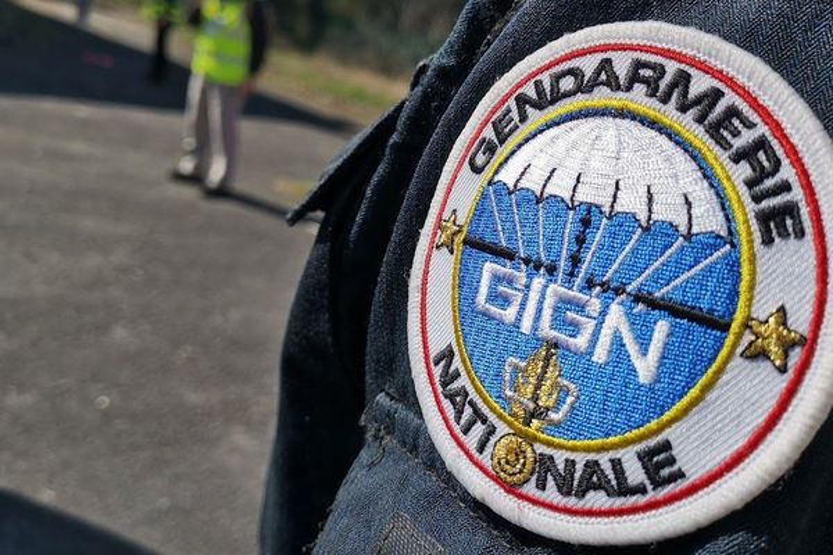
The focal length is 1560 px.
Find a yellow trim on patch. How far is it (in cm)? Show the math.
Pixel: (740, 301)
Opposite edges: (599, 448), (660, 113)
Size in the image = √((660 − 599)² + (448 − 113)²) = 341 px
Real size ≈ 5.9 cm
Depth = focal length × real size / size in the image = 1560 × 5.9 / 341 = 27.0 cm
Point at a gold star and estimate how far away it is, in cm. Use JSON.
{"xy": [772, 339], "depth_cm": 26.8}
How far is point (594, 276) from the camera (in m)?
0.286
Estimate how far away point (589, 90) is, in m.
0.296
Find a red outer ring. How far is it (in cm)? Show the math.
Pixel: (807, 347)
Opposite edges: (632, 514), (699, 60)
Size in the image = √((699 − 632)² + (514 − 60)²) = 459 px
Real size ≈ 7.9 cm
Depth = focal length × real size / size in the image = 1560 × 7.9 / 459 = 26.8 cm
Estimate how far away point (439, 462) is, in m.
0.320
